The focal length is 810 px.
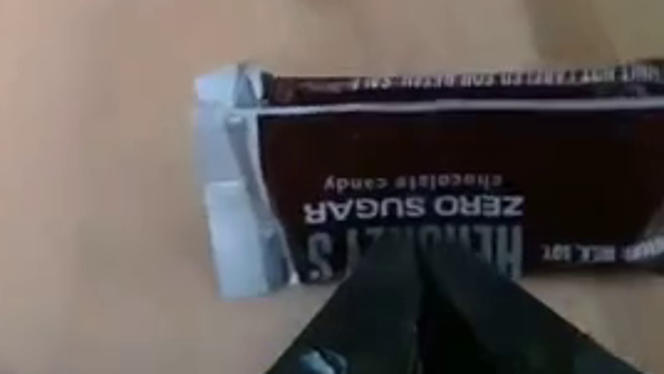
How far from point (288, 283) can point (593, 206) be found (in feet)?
0.14

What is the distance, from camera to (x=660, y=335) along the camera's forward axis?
0.11 metres

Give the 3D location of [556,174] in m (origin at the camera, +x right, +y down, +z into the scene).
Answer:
(0.029, -0.002, 0.104)

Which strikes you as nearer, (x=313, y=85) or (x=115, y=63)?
(x=313, y=85)

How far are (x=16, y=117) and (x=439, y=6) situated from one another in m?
0.07

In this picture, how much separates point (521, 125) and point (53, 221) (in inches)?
2.67

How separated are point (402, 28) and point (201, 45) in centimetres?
3.2

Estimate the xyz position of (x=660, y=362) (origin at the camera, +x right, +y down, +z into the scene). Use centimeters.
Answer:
(4.3, 2.3, 10.5)

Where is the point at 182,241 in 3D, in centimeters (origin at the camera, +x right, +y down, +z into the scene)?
(-2.1, 0.8, 11.6)

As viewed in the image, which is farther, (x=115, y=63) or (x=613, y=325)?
(x=115, y=63)

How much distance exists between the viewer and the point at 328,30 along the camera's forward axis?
0.13m

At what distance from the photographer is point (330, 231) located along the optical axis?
10.9 centimetres

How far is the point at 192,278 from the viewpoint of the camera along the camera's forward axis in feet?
0.37

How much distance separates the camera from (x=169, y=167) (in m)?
0.12

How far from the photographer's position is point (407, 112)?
0.10 m

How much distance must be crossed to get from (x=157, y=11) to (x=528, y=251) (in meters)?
0.07

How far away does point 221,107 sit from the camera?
0.349ft

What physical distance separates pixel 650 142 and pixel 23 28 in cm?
9.8

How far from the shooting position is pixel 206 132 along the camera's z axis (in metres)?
0.11

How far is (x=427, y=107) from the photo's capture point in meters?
0.10
